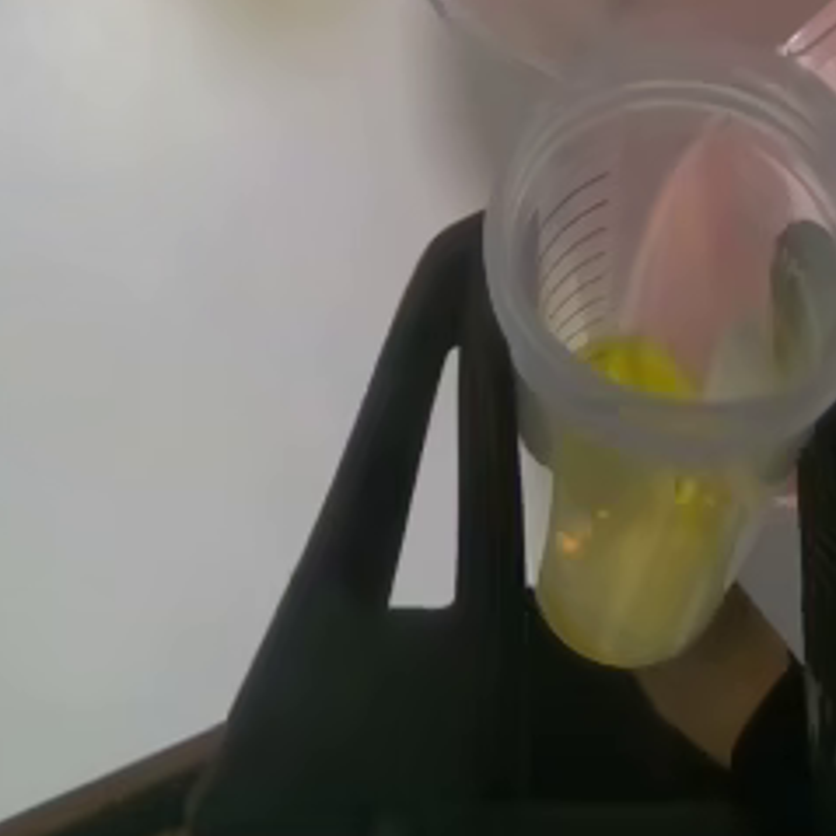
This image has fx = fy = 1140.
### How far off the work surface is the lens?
It's 20.9 centimeters up.

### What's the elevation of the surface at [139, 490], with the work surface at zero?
Its height is 0.0 centimeters.

